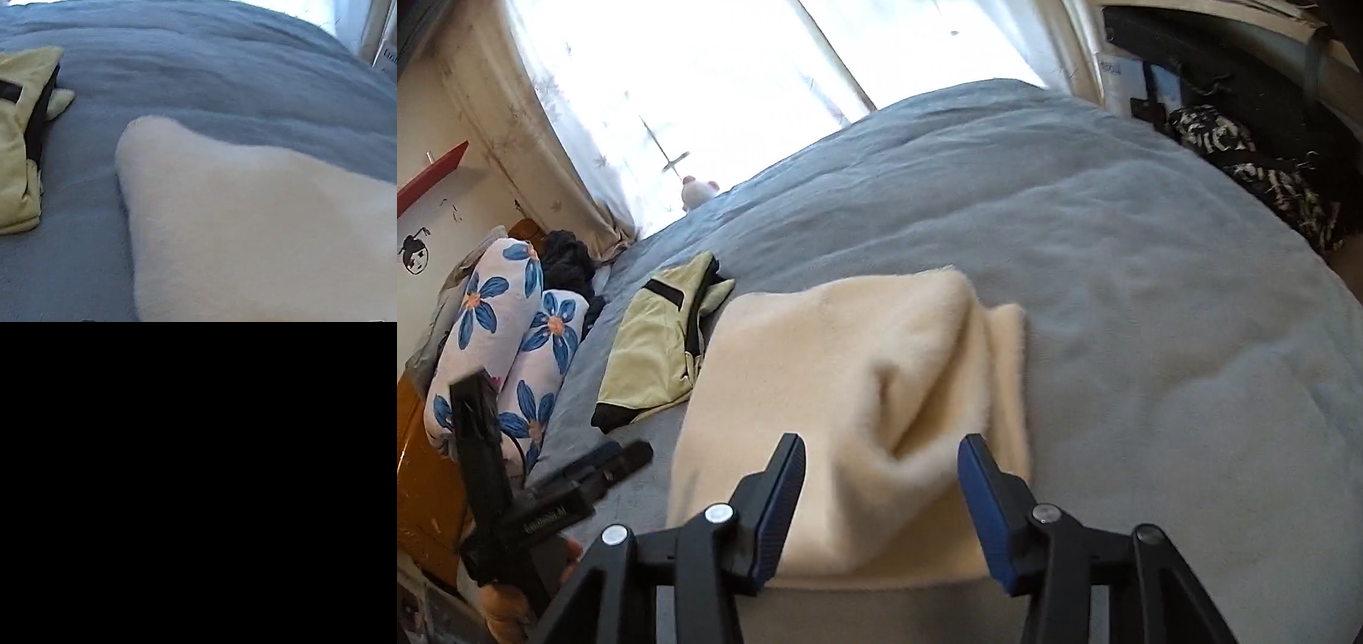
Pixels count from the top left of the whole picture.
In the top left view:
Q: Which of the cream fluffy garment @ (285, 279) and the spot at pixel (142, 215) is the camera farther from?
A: spot at pixel (142, 215)
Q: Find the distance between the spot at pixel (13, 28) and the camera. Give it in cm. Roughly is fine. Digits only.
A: 68
